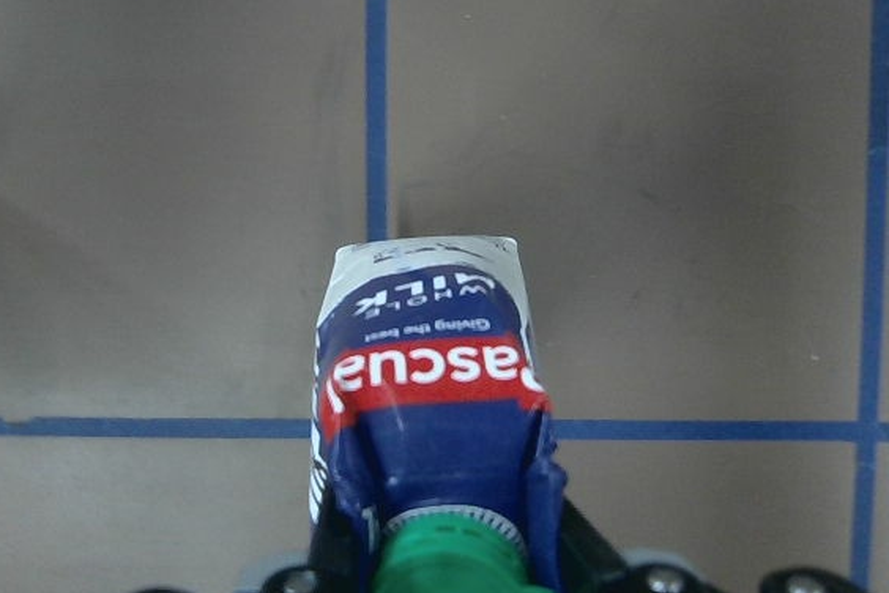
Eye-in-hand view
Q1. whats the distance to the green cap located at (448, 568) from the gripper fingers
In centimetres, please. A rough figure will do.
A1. I estimate 3 cm.

